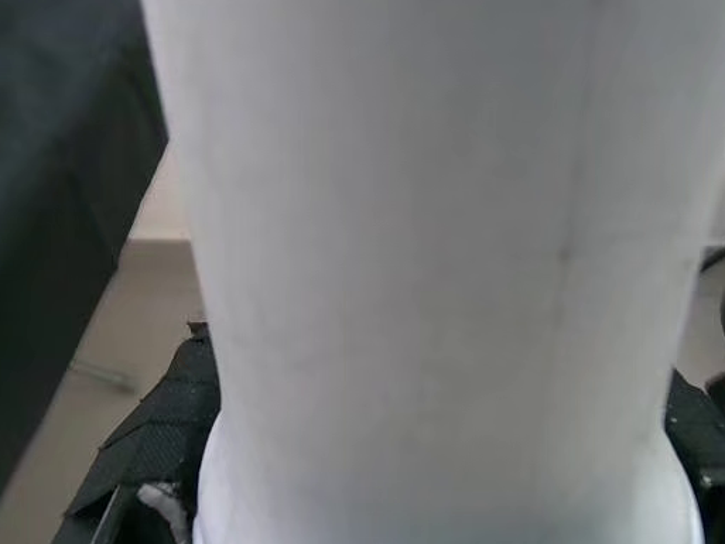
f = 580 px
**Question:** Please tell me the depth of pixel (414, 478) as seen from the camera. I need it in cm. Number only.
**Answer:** 6.1

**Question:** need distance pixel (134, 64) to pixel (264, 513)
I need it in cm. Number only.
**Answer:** 40.6

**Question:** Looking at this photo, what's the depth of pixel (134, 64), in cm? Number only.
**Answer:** 39.8

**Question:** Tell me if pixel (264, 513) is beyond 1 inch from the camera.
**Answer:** yes

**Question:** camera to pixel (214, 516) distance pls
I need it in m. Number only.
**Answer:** 0.063

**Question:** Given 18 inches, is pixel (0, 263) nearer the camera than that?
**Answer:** yes

